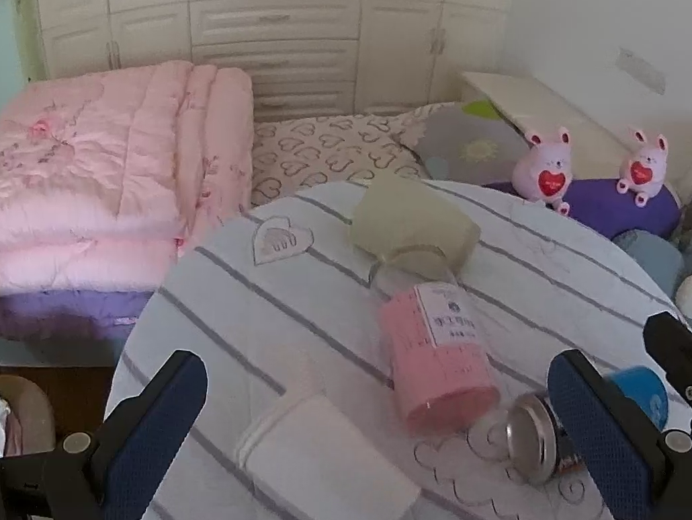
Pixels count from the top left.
(1) Which statement about distance from the camera is false: the grey-green cup at (414, 223) is nearer or the white cup at (327, 468) is nearer?
Solution: The grey-green cup is nearer.
(2) If someone meant to list the white cup at (327, 468) and the pink bottle at (438, 354) from left to right but mistakenly went right to left, which would they name first, the white cup at (327, 468) or the pink bottle at (438, 354)?
Solution: The pink bottle.
(3) For the white cup at (327, 468) and the grey-green cup at (414, 223) to be equally far from the camera by moving only the grey-green cup at (414, 223), should the grey-green cup at (414, 223) go toward the camera or away from the camera?
Solution: Toward the camera.
